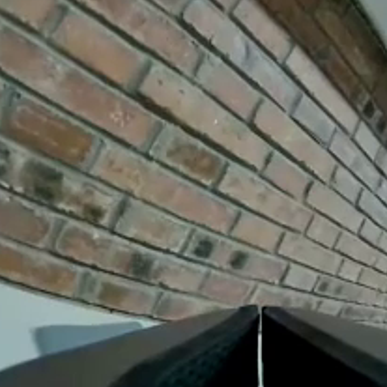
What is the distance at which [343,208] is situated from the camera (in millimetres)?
592

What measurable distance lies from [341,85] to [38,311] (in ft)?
2.092

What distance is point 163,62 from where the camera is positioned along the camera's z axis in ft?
1.192

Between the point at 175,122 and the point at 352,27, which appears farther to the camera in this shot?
the point at 352,27

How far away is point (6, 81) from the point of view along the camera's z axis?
0.303m

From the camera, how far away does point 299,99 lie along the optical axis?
18.17 inches

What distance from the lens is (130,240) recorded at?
42.0cm

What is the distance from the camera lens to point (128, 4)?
0.323 metres

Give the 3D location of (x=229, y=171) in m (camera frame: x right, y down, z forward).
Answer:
(0.056, -0.036, 0.449)

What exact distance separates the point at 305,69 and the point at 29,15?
0.428 m

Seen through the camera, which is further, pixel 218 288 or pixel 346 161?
pixel 346 161

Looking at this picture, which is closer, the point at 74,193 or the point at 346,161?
the point at 74,193

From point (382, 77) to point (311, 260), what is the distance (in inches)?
18.27

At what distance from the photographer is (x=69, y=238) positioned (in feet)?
1.268

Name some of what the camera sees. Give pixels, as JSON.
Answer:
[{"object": "notebook", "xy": [85, 335]}]

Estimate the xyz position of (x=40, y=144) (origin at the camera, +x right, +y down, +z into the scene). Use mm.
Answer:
(-191, -57, 340)

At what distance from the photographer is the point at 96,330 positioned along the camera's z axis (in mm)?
390

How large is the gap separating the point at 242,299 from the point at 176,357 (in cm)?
50.7
